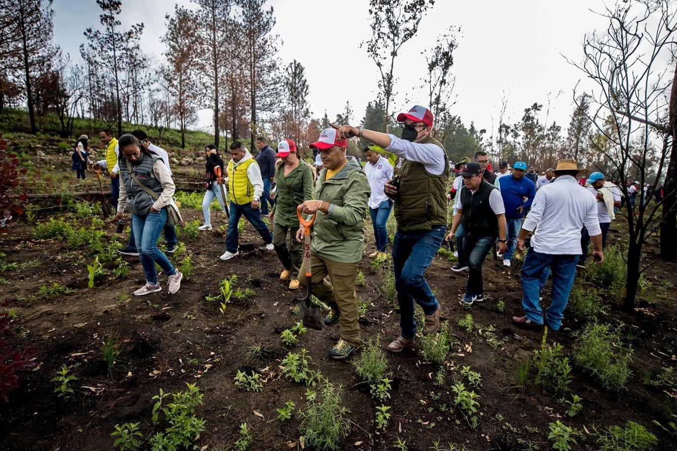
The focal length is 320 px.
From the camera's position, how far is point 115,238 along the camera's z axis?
277 inches

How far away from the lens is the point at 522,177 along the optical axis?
655cm

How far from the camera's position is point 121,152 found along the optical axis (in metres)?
4.35

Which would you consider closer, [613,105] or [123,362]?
[123,362]

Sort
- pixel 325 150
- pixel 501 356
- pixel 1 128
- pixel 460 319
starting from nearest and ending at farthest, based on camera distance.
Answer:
pixel 325 150 → pixel 501 356 → pixel 460 319 → pixel 1 128

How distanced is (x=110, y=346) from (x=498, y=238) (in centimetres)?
497

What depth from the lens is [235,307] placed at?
184 inches

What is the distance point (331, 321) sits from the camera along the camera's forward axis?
12.6 ft

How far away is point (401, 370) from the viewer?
3.45 meters

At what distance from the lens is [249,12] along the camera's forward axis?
79.8ft

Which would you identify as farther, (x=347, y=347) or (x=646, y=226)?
(x=646, y=226)

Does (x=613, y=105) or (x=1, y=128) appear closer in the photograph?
(x=613, y=105)

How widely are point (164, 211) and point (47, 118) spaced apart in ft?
90.6

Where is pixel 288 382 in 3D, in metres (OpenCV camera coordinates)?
(-0.49, 1.55, 3.20)

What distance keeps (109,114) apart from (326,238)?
31.3 metres

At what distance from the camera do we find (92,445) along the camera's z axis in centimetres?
241

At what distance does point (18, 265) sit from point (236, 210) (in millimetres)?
3724

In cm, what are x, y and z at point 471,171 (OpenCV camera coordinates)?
(197, -80, 472)

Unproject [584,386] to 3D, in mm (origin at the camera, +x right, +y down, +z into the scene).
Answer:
(2560, 1670, 3356)

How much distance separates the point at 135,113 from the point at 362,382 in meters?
39.5

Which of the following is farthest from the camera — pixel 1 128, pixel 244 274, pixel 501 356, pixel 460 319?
pixel 1 128

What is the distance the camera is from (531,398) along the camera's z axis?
313cm

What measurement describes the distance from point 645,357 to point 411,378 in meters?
3.10
